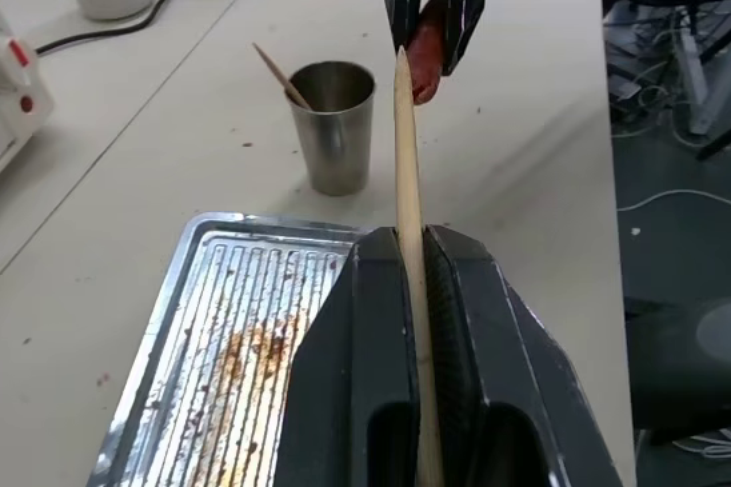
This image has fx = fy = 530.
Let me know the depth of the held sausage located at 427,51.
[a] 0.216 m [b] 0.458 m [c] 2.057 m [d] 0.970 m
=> a
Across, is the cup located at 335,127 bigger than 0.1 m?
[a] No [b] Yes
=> a
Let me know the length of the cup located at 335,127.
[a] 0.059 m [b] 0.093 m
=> b
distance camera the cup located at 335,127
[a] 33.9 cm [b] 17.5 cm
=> a
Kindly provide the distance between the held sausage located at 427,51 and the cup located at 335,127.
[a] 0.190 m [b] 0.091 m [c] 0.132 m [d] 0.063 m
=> c
